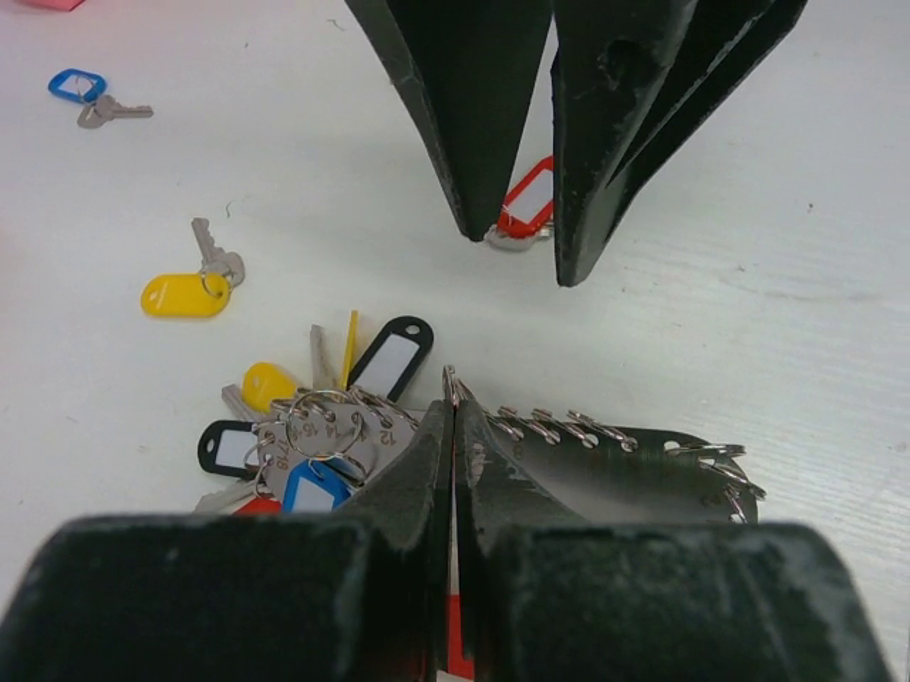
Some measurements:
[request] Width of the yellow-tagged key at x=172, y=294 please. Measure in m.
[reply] 0.020 metres
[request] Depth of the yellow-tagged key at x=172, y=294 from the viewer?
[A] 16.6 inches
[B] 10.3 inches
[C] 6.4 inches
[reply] B
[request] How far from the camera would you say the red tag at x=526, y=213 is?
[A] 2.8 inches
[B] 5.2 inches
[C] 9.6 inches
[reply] C
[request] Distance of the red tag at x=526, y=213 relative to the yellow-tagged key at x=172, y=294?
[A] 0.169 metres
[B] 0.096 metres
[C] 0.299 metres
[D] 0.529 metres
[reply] A
